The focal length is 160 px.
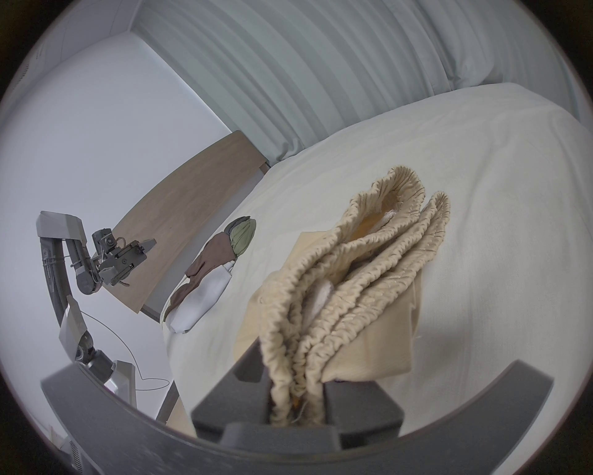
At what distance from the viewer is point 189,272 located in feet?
1.804

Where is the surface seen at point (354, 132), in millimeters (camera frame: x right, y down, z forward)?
(313, -567, 742)

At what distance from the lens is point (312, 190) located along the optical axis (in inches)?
19.72

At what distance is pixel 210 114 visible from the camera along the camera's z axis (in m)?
1.088

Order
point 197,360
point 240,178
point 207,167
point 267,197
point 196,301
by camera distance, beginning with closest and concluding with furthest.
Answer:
point 197,360 < point 196,301 < point 267,197 < point 207,167 < point 240,178

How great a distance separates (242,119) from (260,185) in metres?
0.631

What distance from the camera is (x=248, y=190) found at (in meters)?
1.243

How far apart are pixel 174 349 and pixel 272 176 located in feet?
3.432

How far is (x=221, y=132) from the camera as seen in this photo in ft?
3.833

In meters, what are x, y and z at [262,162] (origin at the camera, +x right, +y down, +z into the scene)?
(-0.309, -0.684, 1.354)

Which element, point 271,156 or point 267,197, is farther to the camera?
point 271,156

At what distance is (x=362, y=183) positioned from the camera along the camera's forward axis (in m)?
0.352

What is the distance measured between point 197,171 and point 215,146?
278 millimetres

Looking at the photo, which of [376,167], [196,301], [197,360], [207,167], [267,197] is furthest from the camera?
[207,167]

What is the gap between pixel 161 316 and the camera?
0.623m

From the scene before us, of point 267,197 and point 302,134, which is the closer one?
point 267,197

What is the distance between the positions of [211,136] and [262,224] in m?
1.119

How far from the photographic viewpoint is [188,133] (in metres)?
0.957

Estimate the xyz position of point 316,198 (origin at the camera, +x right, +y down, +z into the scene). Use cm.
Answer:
(5.8, -11.2, 44.2)

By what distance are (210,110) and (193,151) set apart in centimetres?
49.5

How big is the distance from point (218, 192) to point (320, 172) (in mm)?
811

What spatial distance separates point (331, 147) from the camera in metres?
0.768

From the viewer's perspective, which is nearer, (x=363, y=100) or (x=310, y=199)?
(x=310, y=199)
